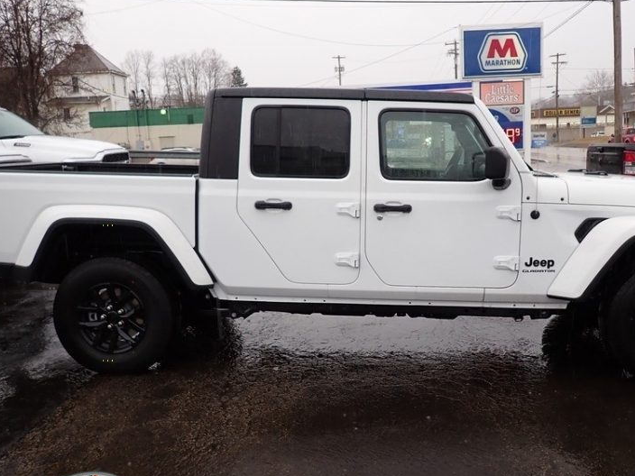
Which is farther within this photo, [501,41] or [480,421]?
[501,41]

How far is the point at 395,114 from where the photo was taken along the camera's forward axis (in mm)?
3683

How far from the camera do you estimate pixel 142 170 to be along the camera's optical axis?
15.5 ft

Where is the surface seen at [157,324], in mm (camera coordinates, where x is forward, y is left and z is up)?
(3872, 1102, -596)

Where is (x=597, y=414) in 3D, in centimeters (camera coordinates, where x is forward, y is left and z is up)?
(327, -173, -109)

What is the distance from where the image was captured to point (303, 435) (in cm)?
319

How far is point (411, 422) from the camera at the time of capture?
3292 millimetres

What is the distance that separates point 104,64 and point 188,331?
219 feet

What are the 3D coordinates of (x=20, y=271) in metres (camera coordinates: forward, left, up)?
(3.90, 2.03, -0.23)

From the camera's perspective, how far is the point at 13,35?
869 inches

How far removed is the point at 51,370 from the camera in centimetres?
421

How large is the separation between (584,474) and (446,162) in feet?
6.62

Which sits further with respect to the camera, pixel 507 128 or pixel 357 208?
pixel 507 128

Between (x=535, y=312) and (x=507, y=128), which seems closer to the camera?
(x=535, y=312)

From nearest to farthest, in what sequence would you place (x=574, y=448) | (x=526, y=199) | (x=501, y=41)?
(x=574, y=448) < (x=526, y=199) < (x=501, y=41)

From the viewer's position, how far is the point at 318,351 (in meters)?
4.44

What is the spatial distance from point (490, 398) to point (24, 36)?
24403 millimetres

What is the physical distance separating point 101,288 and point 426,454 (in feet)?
8.14

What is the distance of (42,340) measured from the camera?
485 cm

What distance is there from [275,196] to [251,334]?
1.65 m

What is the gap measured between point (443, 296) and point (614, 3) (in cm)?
2243

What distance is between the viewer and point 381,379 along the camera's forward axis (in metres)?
3.87

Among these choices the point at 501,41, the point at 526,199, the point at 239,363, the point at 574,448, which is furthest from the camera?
the point at 501,41
